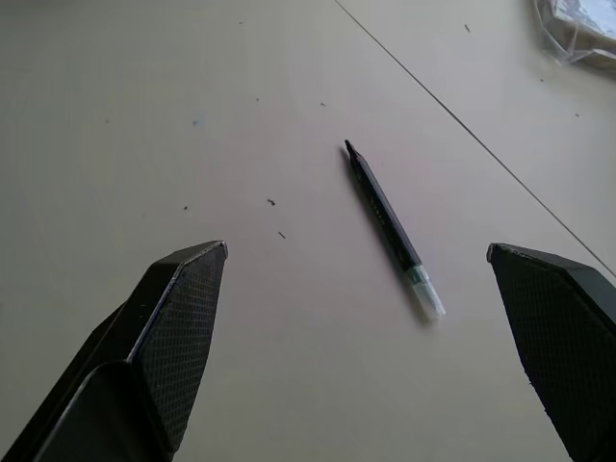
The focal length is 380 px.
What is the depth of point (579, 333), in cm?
6.7
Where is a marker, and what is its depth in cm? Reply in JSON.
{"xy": [409, 260], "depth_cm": 22.8}
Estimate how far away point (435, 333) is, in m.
0.210
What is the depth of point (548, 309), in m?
0.076
